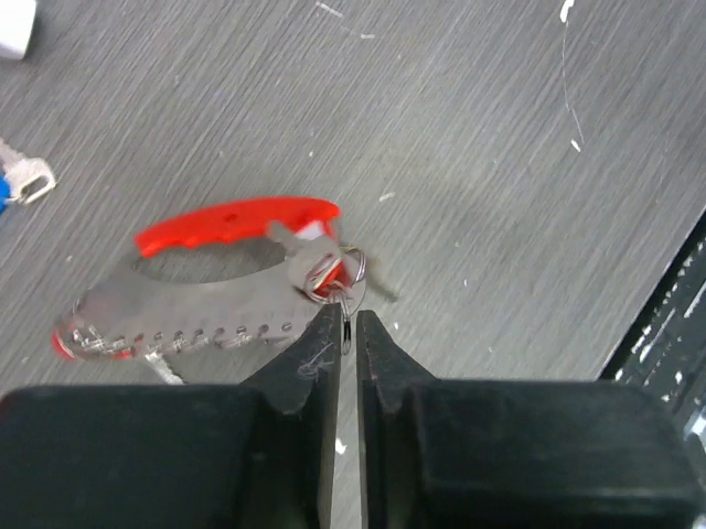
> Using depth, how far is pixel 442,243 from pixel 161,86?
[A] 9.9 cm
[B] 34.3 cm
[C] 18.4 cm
C
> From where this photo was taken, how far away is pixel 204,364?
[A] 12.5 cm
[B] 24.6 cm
B
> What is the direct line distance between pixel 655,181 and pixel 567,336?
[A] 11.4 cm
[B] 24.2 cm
A
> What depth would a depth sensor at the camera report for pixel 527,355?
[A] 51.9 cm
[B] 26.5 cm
B
